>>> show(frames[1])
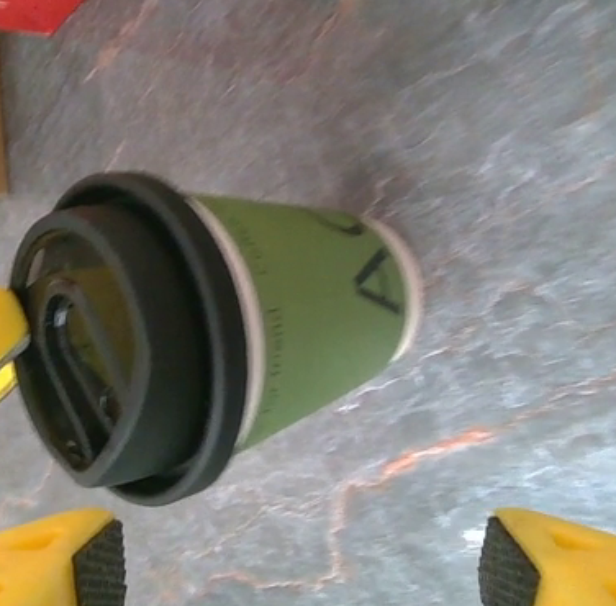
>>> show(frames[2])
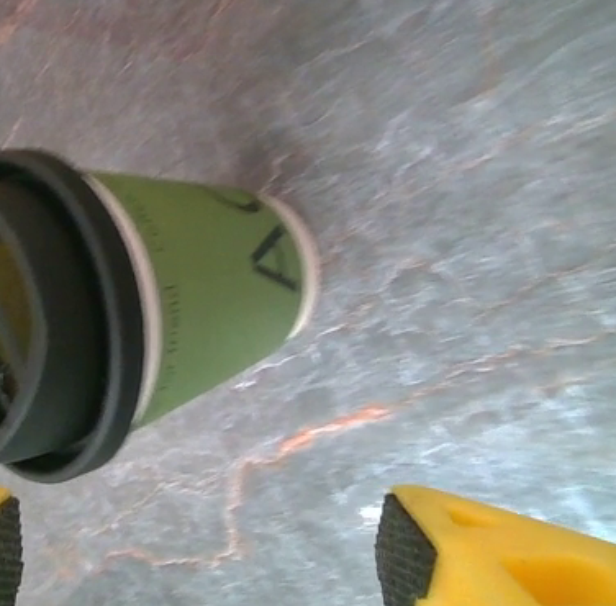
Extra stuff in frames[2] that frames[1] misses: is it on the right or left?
Right.
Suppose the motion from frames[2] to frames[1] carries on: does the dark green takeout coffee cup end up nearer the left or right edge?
Right.
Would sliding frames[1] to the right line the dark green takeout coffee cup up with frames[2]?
No.
